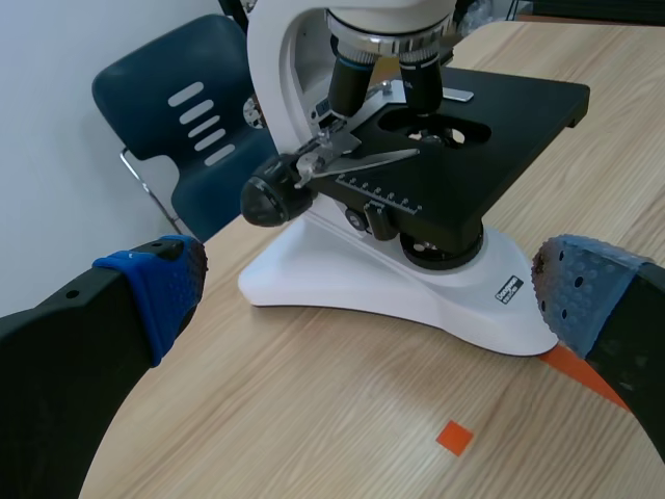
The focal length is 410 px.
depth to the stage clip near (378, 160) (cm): 24
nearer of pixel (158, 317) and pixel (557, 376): pixel (158, 317)
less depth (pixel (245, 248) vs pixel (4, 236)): pixel (245, 248)
